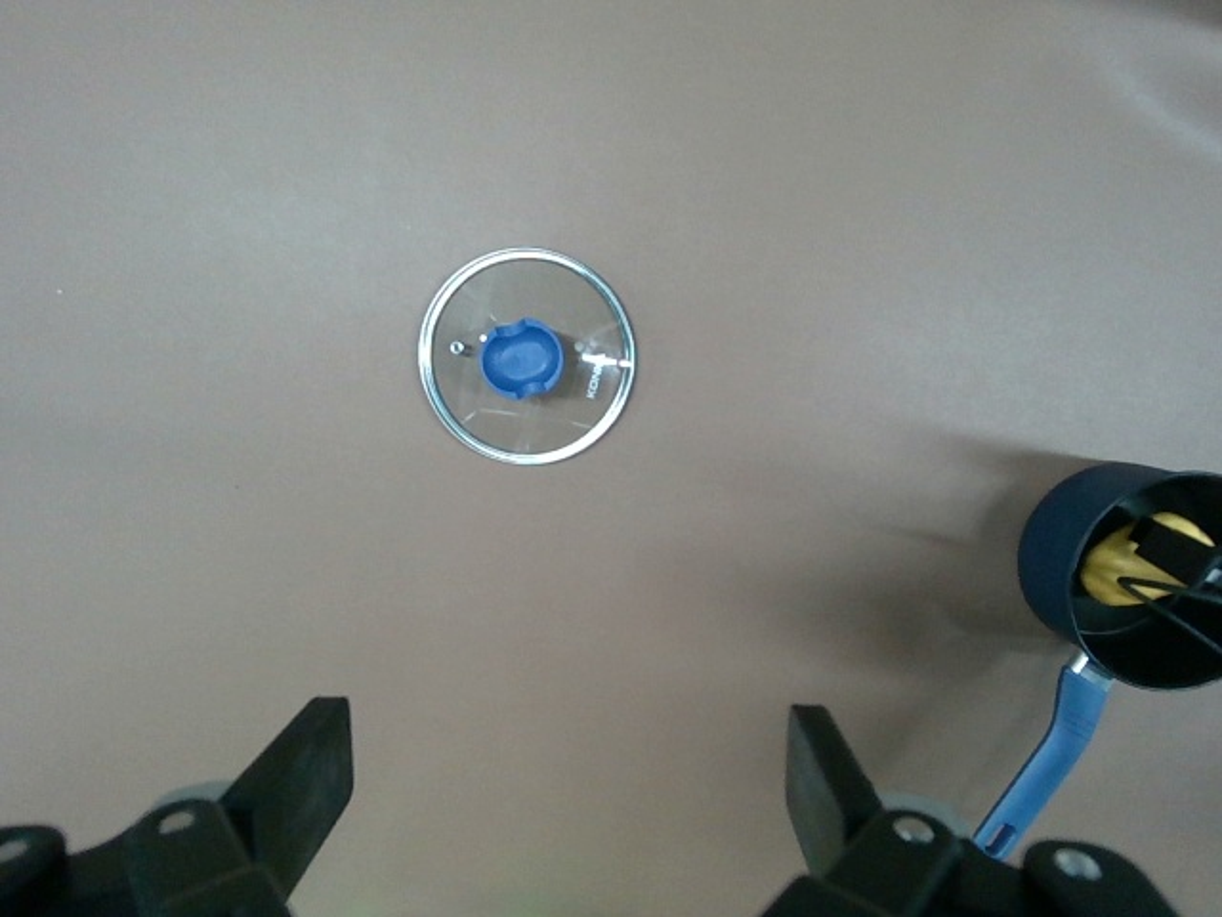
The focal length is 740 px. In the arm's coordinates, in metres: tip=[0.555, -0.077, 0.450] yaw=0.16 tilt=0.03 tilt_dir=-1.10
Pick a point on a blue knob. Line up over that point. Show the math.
Blue knob: at (524, 352)
Spot straight below the gripper: (600, 478)
Offset right in the picture ≈ -0.053 m
Offset up in the picture ≈ 0.102 m
Picture right, in the arm's axes = (cos(yaw), sin(yaw)) = (cos(0.16), sin(0.16)) = (0.987, 0.159)
Picture up, in the arm's axes = (-sin(yaw), cos(yaw)) = (-0.159, 0.987)
Move = offset right × picture right + offset up × picture up = -0.053 × (0.987, 0.159) + 0.102 × (-0.159, 0.987) = (-0.069, 0.092) m
Target = tip + move = (0.555, -0.077) + (-0.069, 0.092) = (0.486, 0.015) m
Distance to move = √((-0.069)² + 0.092²) = 0.115 m
Lined up to begin with (within 0.02 m)? 0.115 ≥ 0.02, so no
